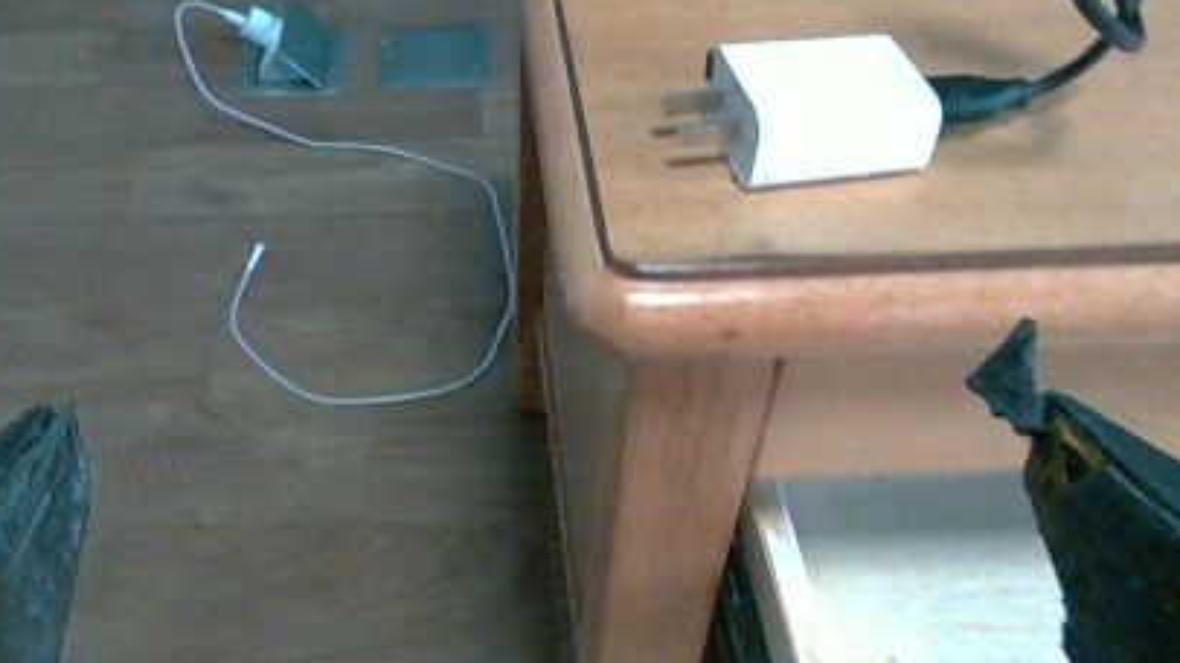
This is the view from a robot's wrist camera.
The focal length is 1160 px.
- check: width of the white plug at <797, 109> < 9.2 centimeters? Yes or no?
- yes
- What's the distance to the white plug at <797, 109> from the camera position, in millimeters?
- It's 280 millimeters away.
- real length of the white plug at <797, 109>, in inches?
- close to 2 inches
